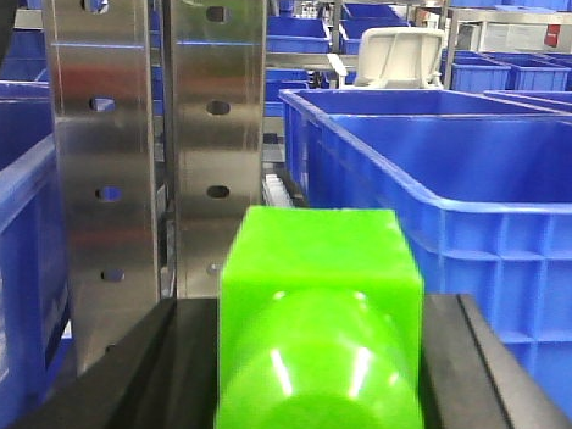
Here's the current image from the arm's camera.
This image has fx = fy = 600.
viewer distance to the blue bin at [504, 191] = 774 mm
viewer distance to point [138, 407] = 87 mm
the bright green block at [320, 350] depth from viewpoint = 81 mm
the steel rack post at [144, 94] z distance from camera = 298 mm
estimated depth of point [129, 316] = 344 mm
